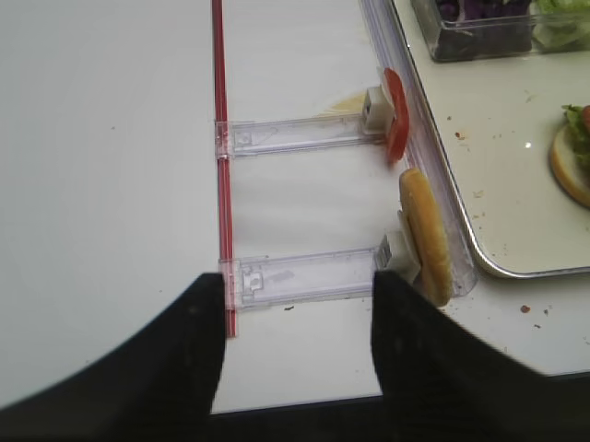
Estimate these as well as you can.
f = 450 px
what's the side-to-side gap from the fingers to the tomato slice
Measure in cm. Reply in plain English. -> My estimate is 8.2 cm right.
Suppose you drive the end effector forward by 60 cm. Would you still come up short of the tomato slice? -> No.
